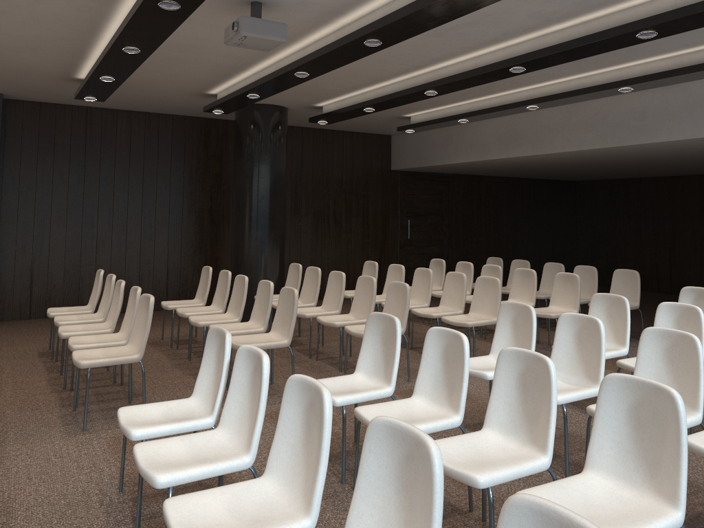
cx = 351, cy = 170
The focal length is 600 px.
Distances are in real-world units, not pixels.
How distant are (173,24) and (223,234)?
20.3 feet

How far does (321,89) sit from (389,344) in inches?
173

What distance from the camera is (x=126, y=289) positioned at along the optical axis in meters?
9.32

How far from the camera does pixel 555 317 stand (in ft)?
22.1

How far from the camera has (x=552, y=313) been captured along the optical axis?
6.93 m

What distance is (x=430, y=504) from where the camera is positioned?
170cm

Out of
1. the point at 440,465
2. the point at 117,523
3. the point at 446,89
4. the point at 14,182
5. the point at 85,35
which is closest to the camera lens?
the point at 440,465

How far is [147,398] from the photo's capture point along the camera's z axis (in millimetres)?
5033

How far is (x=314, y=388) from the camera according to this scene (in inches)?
92.1

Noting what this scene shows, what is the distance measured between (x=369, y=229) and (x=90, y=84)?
6.34 metres

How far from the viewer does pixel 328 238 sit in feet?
36.6

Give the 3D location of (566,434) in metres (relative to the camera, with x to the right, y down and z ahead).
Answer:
(1.28, 1.57, 3.59)

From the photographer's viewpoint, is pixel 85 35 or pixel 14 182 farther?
pixel 14 182

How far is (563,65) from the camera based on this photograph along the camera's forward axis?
251 inches

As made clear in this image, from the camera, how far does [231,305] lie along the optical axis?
6.48 metres

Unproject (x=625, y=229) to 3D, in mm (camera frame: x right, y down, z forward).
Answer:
(6120, 1306, 13494)

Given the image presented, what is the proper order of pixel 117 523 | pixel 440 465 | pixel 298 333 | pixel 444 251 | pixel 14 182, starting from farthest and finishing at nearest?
pixel 444 251
pixel 14 182
pixel 298 333
pixel 117 523
pixel 440 465

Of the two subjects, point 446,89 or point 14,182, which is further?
point 14,182

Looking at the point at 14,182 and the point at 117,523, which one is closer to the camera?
the point at 117,523

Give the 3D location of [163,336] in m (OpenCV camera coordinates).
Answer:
(-2.36, 2.08, 7.57)

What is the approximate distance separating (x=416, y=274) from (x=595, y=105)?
10.6ft

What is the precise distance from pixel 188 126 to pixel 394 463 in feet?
28.5

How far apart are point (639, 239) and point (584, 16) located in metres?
9.87
